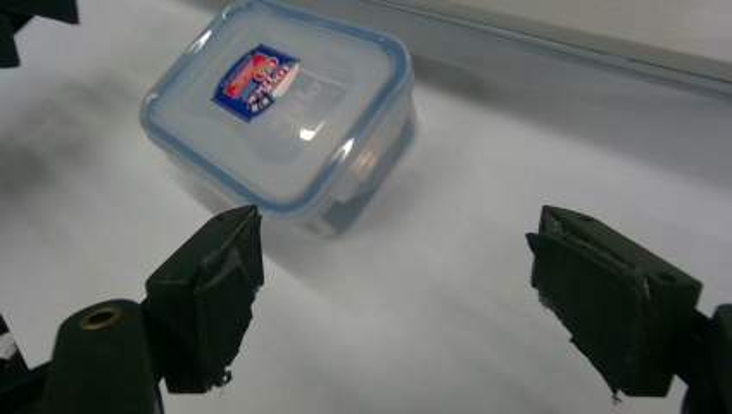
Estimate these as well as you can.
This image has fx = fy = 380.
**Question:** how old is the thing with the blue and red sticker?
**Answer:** Can't tell from a photo.

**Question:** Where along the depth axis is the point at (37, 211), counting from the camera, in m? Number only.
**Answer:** 0.260

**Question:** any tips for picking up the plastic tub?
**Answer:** Grip it gently across its sides and keep it level so the lid isn't stressed.

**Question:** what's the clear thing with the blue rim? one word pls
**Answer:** Container

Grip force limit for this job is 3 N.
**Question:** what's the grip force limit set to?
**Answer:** 3 N

